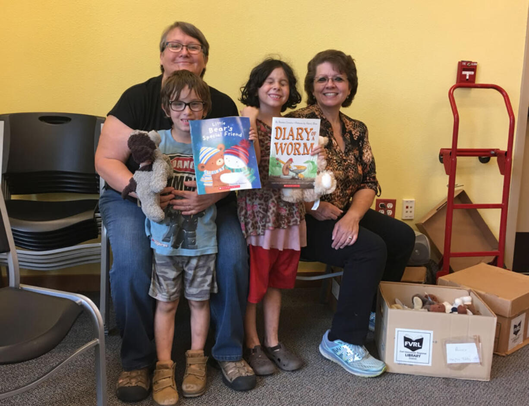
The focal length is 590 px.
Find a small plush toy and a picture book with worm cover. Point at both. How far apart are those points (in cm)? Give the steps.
Small plush toy: at (149, 172), depth ≈ 207.0 cm
Picture book with worm cover: at (293, 153), depth ≈ 220.7 cm
Difference in the image plane ≈ 51.7 cm
Depth difference = 220.7 - 207.0 = 13.7 cm
Total distance = √(difference in the image plane² + depth difference²) = √(51.7² + 13.7²) = 53.5 cm
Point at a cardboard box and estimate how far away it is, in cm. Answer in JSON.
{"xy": [433, 335], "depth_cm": 228.1}
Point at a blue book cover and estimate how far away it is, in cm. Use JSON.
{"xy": [224, 154], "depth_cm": 209.4}
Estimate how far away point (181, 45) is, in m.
2.335
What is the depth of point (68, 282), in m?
3.094
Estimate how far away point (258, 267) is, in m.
2.319
